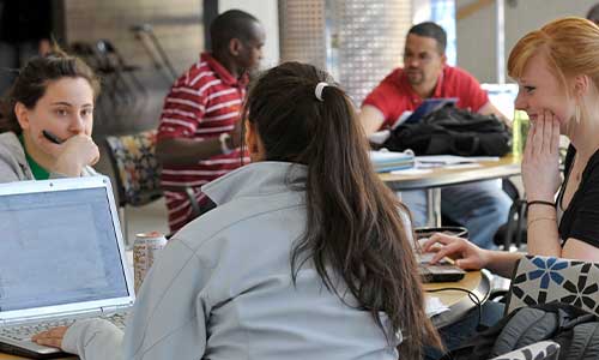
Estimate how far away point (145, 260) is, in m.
2.37
